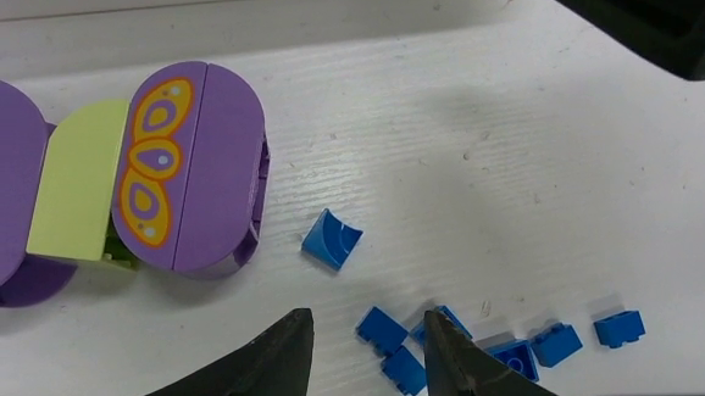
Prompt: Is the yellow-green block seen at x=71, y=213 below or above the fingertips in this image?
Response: Above.

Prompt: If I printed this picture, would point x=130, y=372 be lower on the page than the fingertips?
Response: Yes.

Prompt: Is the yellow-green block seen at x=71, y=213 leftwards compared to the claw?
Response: Yes.

